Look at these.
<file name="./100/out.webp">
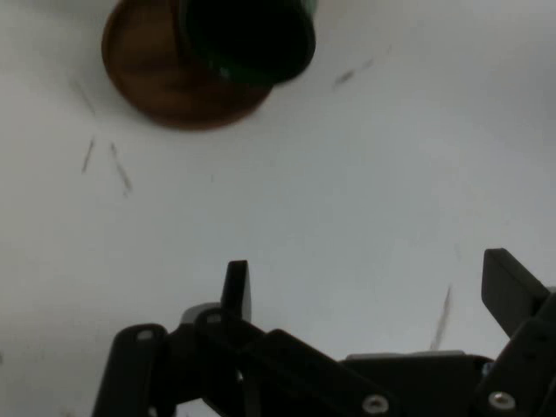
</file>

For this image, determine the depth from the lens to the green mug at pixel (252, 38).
I'd estimate 37.7 cm.
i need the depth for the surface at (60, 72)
Maybe 42.3 cm.
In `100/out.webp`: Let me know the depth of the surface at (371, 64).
46.2 cm.
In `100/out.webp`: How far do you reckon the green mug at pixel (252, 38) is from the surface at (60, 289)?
~21.8 cm
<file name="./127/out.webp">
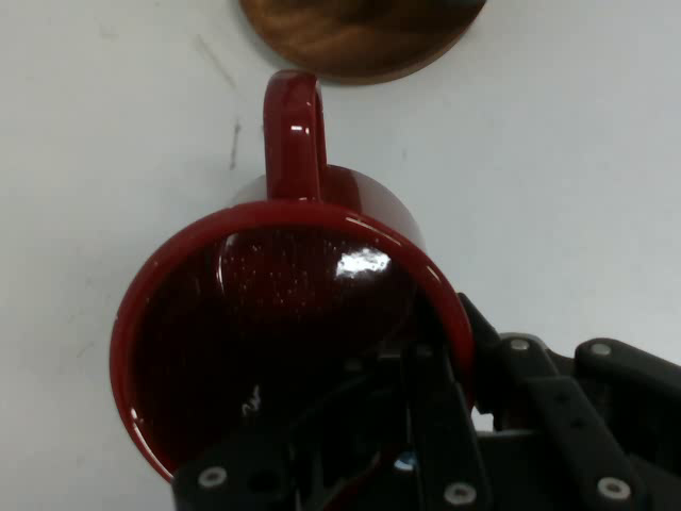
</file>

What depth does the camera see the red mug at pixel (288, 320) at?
It's roughly 21.8 cm from the lens.
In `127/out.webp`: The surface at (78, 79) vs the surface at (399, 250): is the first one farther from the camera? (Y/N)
Y.
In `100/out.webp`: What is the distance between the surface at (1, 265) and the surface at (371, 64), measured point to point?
Estimated: 33.0 cm.
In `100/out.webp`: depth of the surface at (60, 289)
About 36.0 cm from the camera.
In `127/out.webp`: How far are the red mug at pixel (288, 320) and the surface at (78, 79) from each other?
Around 23.9 cm.
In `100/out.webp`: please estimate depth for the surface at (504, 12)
Estimated at 49.9 cm.
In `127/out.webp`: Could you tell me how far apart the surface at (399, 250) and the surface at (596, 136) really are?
Close to 22.2 cm.
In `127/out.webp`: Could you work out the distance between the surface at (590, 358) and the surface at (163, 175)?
It comes to 26.9 cm.
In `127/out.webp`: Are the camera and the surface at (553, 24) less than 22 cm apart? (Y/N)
N.
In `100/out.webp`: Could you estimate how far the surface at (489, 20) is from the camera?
The surface at (489, 20) sits about 49.3 cm away.
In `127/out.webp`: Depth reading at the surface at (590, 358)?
I'd say 14.9 cm.
